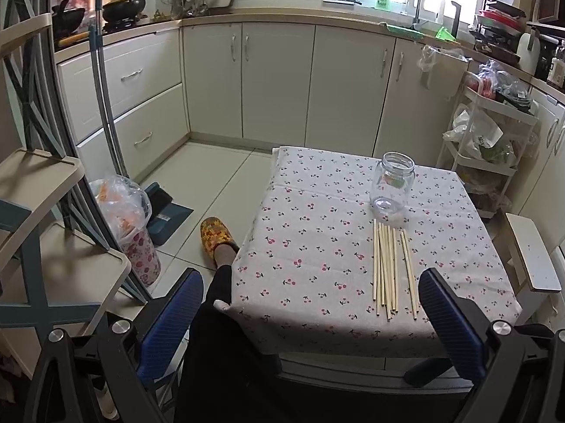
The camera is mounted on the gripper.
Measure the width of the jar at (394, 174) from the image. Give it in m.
~0.08m
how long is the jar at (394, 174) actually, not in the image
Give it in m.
~0.13m
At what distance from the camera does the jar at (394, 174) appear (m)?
~0.50m
